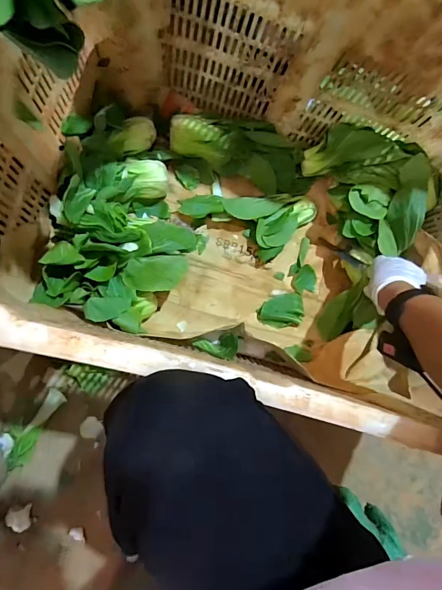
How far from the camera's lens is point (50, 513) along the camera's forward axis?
0.608 meters

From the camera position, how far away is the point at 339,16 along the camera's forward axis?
16.86 inches

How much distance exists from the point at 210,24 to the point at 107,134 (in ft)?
0.720

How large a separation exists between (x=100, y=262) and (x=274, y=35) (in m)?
0.368

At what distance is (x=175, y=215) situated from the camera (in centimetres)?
64.9

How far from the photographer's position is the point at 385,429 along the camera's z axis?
33.6 cm

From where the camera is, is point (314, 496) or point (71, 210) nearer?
point (314, 496)

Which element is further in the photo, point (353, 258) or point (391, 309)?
point (353, 258)

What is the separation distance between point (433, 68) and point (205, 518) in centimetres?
54.9

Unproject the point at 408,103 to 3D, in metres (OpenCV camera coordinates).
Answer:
(0.265, -0.271, 0.534)

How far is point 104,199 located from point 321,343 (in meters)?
0.438

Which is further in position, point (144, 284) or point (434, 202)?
point (434, 202)

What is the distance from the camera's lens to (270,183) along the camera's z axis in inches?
26.28

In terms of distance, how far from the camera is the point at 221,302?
66.3 centimetres

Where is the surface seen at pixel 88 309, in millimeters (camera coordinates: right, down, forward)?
(-174, 19, 496)

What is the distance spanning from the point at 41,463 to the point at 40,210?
0.401m

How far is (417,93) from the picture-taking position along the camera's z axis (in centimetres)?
51.1

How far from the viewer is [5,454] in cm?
59.3

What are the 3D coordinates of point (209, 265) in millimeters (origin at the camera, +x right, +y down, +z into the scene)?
(-20, -52, 667)

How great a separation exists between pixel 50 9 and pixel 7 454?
0.600 m

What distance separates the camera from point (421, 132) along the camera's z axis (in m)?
0.574

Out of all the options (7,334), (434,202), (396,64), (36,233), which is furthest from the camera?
(434,202)

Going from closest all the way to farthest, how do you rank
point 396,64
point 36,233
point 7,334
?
point 7,334 → point 396,64 → point 36,233
